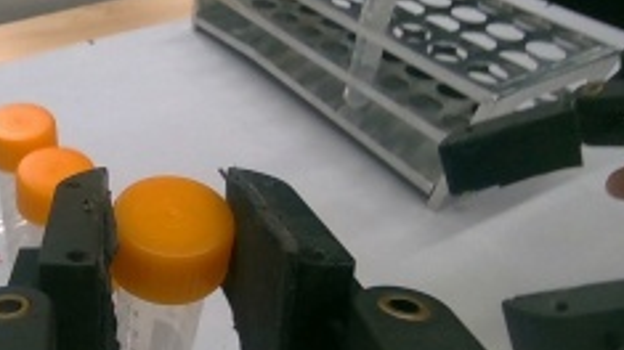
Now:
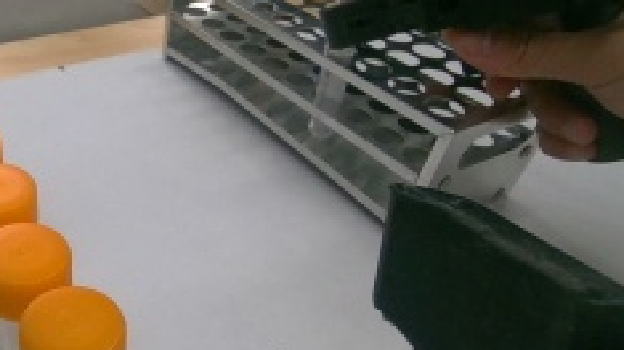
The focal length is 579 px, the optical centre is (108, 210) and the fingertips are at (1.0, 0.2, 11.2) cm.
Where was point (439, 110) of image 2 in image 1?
[480, 74]
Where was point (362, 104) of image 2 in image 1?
[398, 71]
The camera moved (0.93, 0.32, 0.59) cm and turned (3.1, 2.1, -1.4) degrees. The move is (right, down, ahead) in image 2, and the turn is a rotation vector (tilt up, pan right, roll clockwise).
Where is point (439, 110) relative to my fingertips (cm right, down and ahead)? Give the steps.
Match in image 1: (480, 74)
Lens distortion: small, but there's too little parallax to triangulate reliably
Estimated depth ≈ 28.0 cm
Right of the camera = (x - centre x) * depth / focal length = (439 - 108) * 28.0 / 579 = 16.0 cm
Down from the camera = (y - centre y) * depth / focal length = (110 - 210) * 28.0 / 579 = -4.8 cm
From the fingertips = (right, down, depth) - fingertips = (16.0, -4.8, 28.0) - (1.0, 0.2, 11.2) = (15.0, -5.0, 16.8) cm
Between the fingers? no
